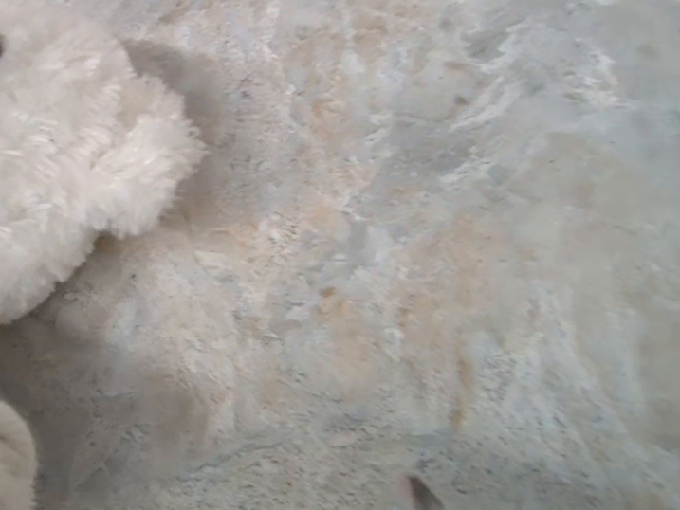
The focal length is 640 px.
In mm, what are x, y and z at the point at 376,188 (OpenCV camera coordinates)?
(11, -24, 249)

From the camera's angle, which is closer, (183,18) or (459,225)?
(459,225)

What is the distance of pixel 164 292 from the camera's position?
234 mm

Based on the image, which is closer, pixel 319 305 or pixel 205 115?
pixel 319 305

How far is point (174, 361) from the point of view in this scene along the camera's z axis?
8.73 inches

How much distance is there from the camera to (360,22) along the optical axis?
0.289 meters

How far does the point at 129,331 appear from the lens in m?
0.227

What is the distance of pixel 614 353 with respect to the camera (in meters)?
0.219

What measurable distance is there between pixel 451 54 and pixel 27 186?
0.179 meters

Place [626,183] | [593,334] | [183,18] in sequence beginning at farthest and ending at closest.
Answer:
[183,18], [626,183], [593,334]

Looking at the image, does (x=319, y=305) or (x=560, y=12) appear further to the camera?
(x=560, y=12)

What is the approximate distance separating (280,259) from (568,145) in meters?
0.112

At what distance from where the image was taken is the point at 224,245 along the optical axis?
24.2 centimetres

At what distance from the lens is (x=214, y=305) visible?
9.07 inches

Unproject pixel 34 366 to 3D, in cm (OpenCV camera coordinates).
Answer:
(-11.4, 3.9, 22.3)

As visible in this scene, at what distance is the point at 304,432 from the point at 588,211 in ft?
0.392

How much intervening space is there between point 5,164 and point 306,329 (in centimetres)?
11.3

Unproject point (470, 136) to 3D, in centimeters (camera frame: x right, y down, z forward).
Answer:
(4.7, -4.3, 25.7)

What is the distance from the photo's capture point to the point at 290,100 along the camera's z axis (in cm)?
27.1

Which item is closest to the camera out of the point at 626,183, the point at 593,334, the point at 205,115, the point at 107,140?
the point at 107,140

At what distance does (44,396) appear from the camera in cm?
21.7

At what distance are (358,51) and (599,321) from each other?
0.137 m

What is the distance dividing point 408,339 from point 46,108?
0.140m
